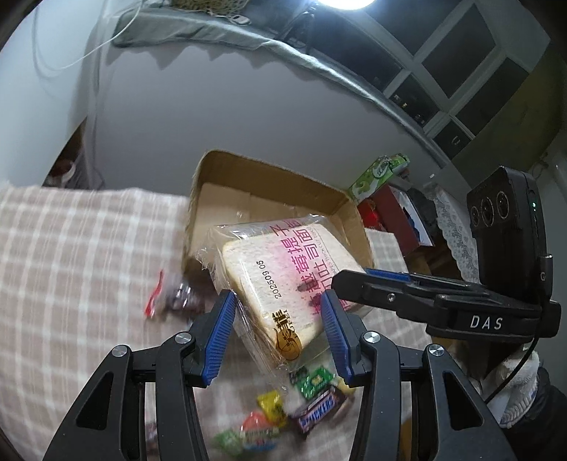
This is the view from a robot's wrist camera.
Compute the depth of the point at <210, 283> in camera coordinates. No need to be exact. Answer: Estimated at 23 centimeters.
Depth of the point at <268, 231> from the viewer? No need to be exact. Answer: Depth: 14 centimeters.
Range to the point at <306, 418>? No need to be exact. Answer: 18 centimeters or so.
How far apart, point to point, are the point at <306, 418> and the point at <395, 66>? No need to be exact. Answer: Around 186 centimeters, point to point.
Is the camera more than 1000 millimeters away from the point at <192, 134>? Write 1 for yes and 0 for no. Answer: 0
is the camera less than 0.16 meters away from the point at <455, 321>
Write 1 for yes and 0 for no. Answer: 1
